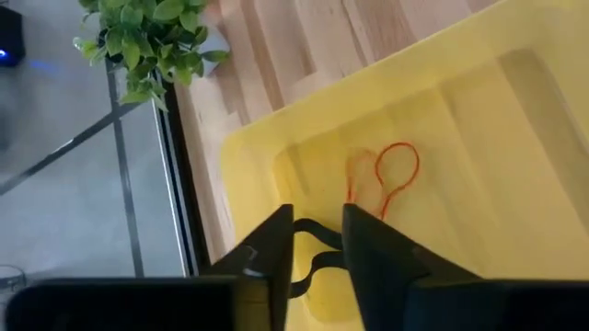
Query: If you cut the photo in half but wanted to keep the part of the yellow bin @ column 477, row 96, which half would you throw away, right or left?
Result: Left.
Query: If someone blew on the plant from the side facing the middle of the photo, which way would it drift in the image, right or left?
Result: Left.
